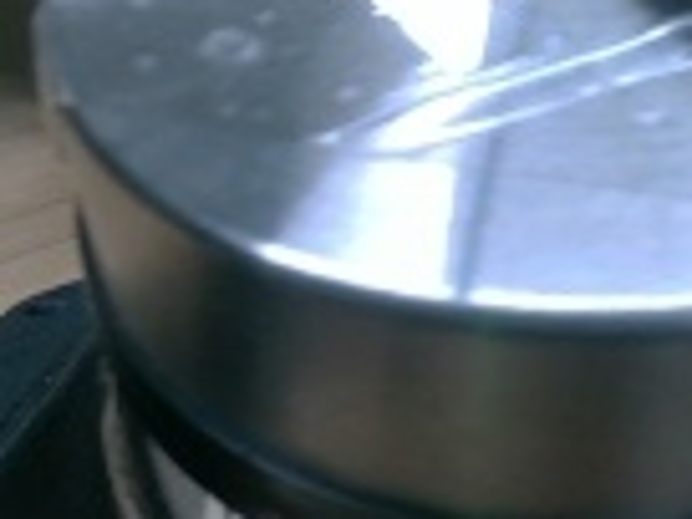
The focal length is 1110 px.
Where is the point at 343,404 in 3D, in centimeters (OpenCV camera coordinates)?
(0.0, 0.9, 6.6)

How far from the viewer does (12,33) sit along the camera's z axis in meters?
0.239

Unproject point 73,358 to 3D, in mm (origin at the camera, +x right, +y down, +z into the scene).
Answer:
(-20, 8, 85)

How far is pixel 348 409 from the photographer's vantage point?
66 millimetres

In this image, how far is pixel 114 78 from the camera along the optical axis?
7.4 centimetres

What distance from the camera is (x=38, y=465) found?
77mm

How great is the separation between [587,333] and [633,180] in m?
0.012

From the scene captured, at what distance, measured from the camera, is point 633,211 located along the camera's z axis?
65 mm

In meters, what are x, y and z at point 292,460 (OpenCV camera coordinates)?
(-0.003, 0.013, 0.070)

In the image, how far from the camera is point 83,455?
8.5 cm

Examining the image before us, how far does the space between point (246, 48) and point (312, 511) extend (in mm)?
31

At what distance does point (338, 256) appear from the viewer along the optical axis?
63 millimetres

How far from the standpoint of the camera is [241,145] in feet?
0.227

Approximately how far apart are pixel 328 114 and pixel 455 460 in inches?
0.91

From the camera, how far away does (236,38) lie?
0.250 feet

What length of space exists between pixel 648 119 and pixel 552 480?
24mm
